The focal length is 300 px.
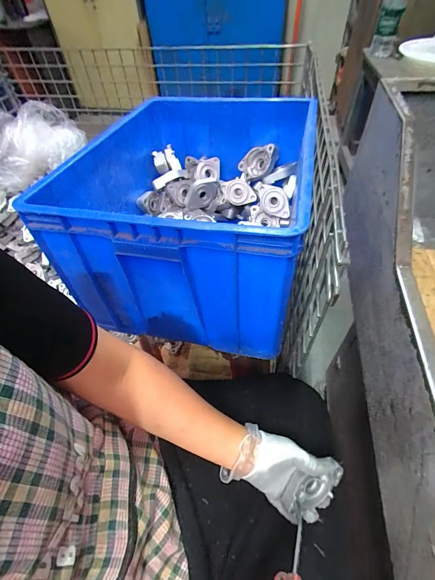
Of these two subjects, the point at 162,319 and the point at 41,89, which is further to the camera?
the point at 41,89

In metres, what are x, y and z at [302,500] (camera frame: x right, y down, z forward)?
(0.129, 0.318, 0.450)

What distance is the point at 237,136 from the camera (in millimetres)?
794

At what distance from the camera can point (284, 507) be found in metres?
0.445

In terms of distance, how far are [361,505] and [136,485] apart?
0.547m

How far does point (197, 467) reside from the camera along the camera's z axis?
42.1 centimetres

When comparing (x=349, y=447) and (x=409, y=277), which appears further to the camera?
(x=349, y=447)

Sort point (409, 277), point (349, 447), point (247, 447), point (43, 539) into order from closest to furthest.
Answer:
point (43, 539) < point (409, 277) < point (247, 447) < point (349, 447)

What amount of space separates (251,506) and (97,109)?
134.2 cm

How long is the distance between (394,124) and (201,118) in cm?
52.9

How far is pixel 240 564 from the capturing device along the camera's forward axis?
1.316 ft

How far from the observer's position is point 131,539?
1.035 feet

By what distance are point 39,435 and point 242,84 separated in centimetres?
121.5

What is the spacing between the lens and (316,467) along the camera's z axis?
0.428 metres

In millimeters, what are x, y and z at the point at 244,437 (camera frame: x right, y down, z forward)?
(37, 206, 416)

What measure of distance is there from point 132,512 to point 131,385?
0.138 metres

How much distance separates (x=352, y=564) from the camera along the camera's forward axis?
0.590m

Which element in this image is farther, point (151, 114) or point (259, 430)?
point (151, 114)

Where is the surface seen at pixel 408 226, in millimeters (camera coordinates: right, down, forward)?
(225, -75, 351)

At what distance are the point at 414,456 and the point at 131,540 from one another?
296mm

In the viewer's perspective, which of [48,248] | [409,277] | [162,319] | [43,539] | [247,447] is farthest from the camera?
[162,319]

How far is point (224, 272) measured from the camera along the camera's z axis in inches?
16.82

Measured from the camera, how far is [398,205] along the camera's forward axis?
360 millimetres
